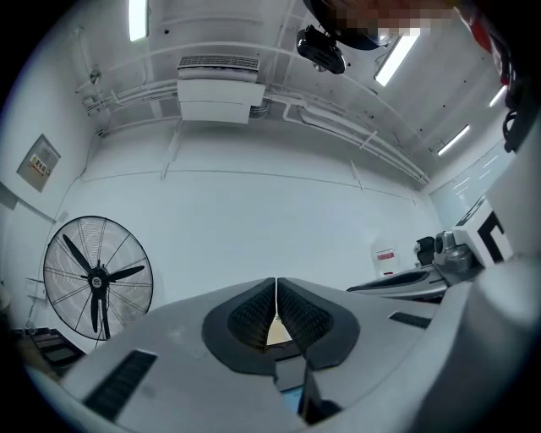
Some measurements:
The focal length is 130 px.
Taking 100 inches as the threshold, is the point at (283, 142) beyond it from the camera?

No.

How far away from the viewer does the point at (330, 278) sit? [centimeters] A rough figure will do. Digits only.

105

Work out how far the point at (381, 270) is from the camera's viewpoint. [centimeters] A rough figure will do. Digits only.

113

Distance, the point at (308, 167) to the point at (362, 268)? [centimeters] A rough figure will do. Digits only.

137

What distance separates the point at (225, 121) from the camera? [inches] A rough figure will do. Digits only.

52

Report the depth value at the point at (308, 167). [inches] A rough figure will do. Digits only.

62

